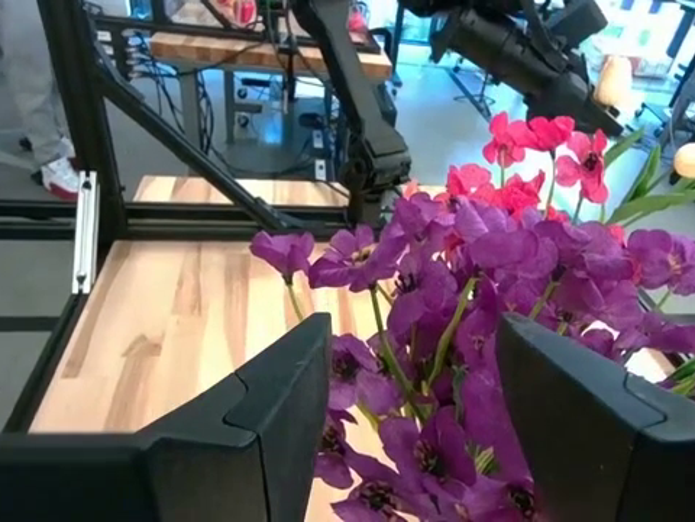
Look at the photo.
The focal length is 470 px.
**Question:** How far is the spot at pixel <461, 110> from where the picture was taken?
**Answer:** 374.2 cm

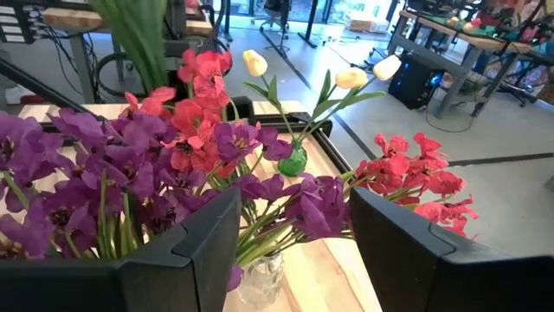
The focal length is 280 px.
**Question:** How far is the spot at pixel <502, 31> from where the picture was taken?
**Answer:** 277.6 cm

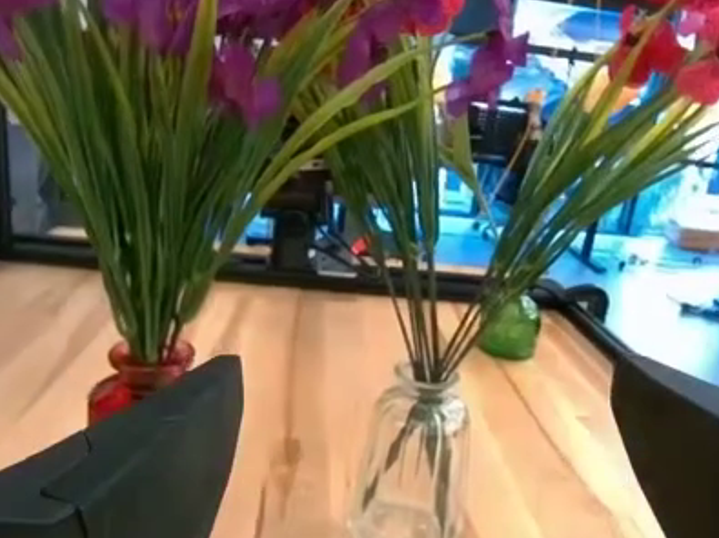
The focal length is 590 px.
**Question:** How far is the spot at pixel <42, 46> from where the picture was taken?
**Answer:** 18.9 cm

